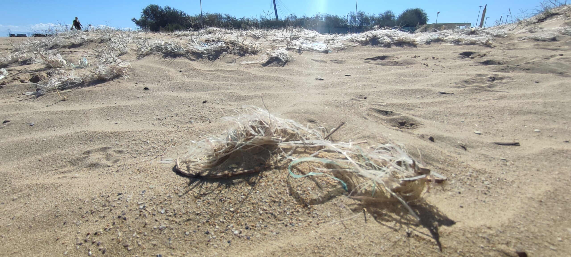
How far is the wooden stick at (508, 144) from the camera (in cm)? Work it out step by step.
Opposite edges: (493, 143), (519, 144)
Physical size ≈ 12.1 cm
Size in the image = √((519 − 493)² + (144 − 143)²) = 26 px
Focal length ≈ 280 px
Depth = focal length × physical size / size in the image = 280 × 12.1 / 26 = 130.3 cm
